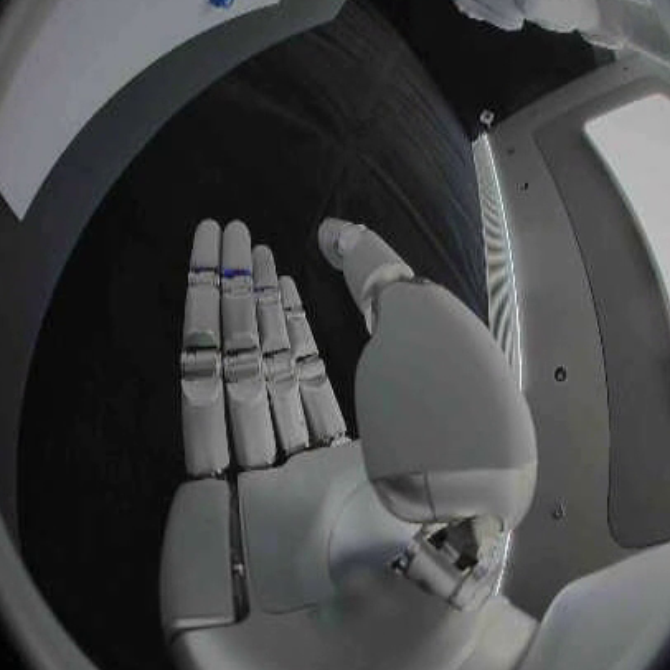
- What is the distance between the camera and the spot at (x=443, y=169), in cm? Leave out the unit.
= 124.9
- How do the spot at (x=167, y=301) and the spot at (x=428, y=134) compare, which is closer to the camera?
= spot at (x=167, y=301)
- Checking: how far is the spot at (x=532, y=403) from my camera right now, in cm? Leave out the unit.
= 103.3
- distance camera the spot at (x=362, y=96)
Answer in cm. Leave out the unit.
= 86.2
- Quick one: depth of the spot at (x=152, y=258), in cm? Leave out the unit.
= 38.0
